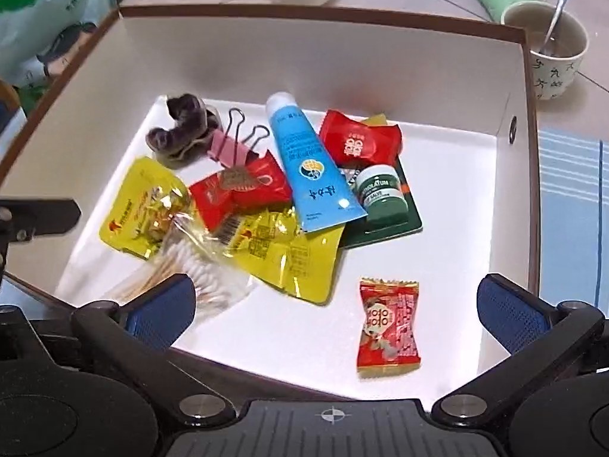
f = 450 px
- After mirroring the image left-to-right, would the spoon at (560, 6) sit to the right or left of the pink binder clip at (232, 146)?
- left
- Consider two statements: the blue tube at (310, 170) is to the right of the spoon at (560, 6), and the blue tube at (310, 170) is to the left of the spoon at (560, 6). Which statement holds, the second claim or the first claim?
- the second claim
- If the camera pans steadily, which direction, left or right, keeps the purple scrunchie at (182, 128) in view the longest?
- left
- If this photo were rotated 90 degrees clockwise, would the green balm jar at (382, 191) be above or below the purple scrunchie at (182, 128)?
- below
